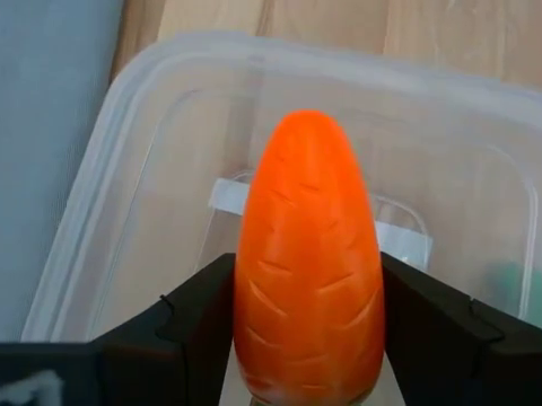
**Question:** Estimate the true distance between the green pod seen at (x=536, y=299) and the orange carrot seen at (x=307, y=259). [centimeters] Tell me briefly.
**Answer:** Somewhere around 9.4 cm.

**Question:** What's nearer the camera in this picture, the green pod seen at (x=536, y=299) or the orange carrot seen at (x=307, y=259)? Tell me briefly.
**Answer:** It looks like the orange carrot is nearer.

**Question:** Depth to the point at (x=525, y=219), please. [centimeters] Tell me briefly.
**Answer:** Roughly 12.6 cm from the viewpoint.

**Question:** How far back from the lens is the point at (x=181, y=134) in centimeters? Tell me briefly.
**Answer:** Its depth is about 13.7 cm.

**Question:** Give me the range from the camera to the point at (x=264, y=33). [centimeters] Tell me briefly.
**Answer:** The camera is 14.2 cm from the point at (x=264, y=33).

**Question:** Measure the point at (x=181, y=134) to the point at (x=474, y=181), straight line. [centimeters] Tell me briefly.
**Answer:** About 10.8 cm, straight-line.

